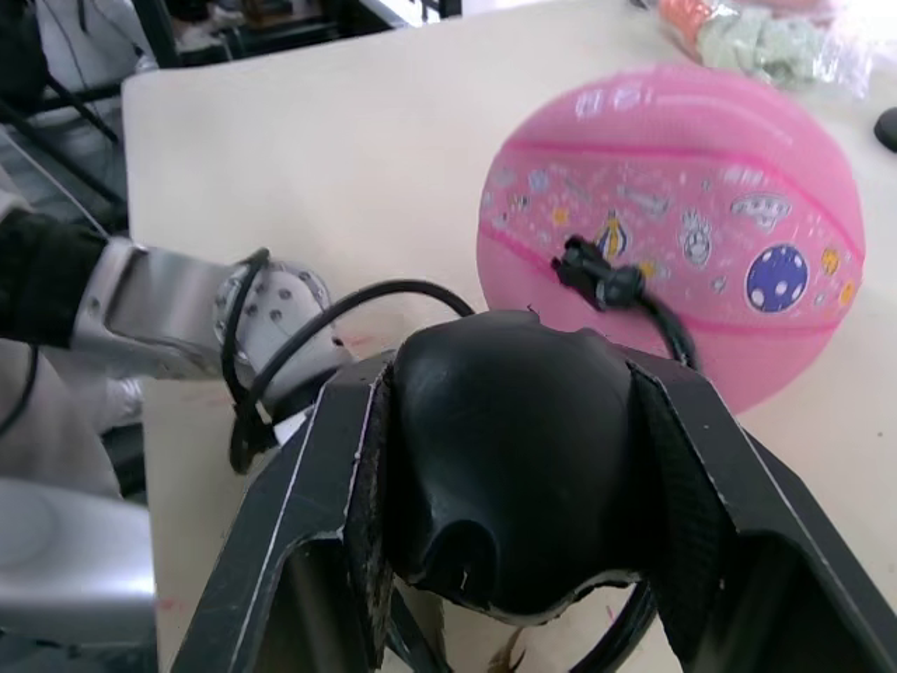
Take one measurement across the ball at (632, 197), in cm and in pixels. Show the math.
True size ≈ 17.2 cm
Endpoints: (505, 144), (856, 292)
Apparent size = √((856 - 505)² + (292 - 144)²) = 381 px
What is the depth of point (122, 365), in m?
0.26
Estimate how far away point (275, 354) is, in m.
0.25
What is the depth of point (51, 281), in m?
0.24
